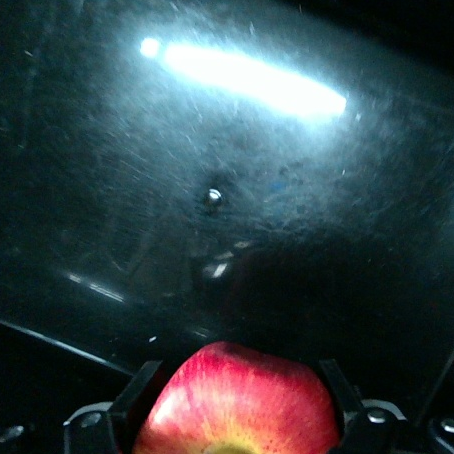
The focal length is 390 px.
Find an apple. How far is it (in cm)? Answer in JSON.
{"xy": [239, 406], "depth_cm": 11.9}
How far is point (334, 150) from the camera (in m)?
0.196
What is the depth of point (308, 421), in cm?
11.8
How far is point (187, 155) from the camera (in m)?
0.196
